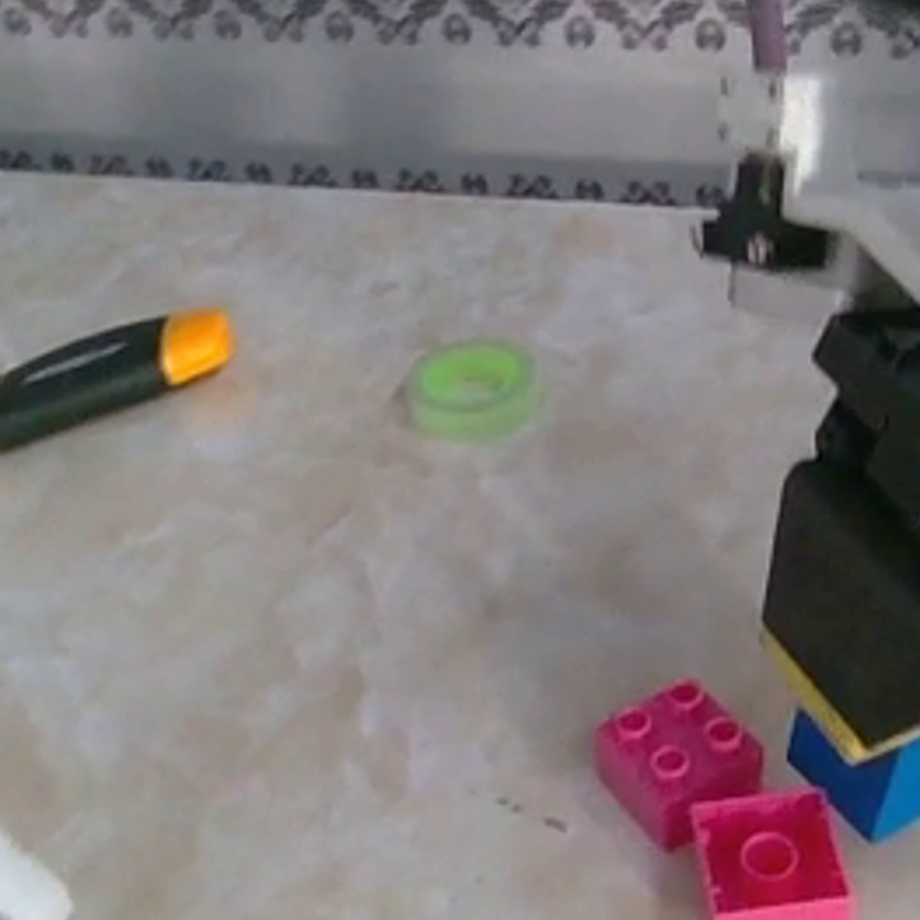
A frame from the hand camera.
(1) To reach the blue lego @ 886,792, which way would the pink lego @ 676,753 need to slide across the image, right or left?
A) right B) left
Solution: A)
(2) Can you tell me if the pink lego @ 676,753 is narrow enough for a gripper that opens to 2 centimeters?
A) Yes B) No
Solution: B)
